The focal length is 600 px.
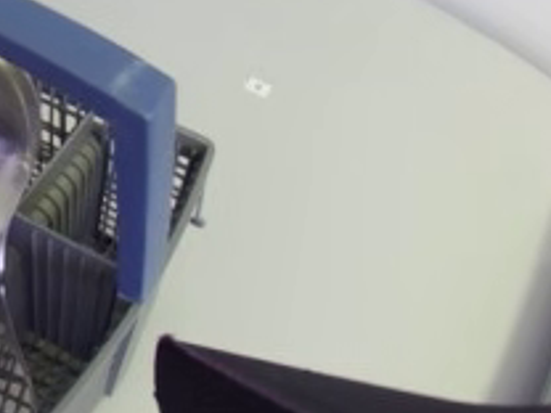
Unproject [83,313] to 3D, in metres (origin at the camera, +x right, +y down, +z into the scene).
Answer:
(-0.079, 0.046, 0.241)

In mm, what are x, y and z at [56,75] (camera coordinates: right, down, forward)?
(-51, -32, 134)

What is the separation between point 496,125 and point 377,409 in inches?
19.96

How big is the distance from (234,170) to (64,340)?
0.598 feet

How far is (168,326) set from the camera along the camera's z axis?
329 millimetres

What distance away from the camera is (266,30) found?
1.680 ft

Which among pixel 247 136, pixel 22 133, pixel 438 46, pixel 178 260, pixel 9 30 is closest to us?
pixel 9 30

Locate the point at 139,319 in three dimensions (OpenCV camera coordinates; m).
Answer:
(-0.050, 0.042, 0.218)

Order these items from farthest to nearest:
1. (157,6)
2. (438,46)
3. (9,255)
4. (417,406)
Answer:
(438,46)
(157,6)
(9,255)
(417,406)

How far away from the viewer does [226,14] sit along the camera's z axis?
0.51m

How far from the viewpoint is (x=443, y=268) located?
1.366 ft

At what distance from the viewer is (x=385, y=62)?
1.754 ft

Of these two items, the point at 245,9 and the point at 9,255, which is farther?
the point at 245,9

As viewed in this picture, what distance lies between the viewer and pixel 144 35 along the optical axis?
465 millimetres

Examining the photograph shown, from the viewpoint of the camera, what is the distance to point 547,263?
45.5 cm

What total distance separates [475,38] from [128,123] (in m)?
0.56

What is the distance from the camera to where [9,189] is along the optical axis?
195mm

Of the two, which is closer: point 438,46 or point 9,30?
point 9,30

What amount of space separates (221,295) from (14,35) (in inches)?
9.50

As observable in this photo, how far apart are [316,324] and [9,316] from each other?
19.5cm

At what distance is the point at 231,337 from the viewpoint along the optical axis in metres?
0.34

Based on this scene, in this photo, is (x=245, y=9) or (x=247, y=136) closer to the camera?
(x=247, y=136)

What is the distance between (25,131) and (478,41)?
0.55m
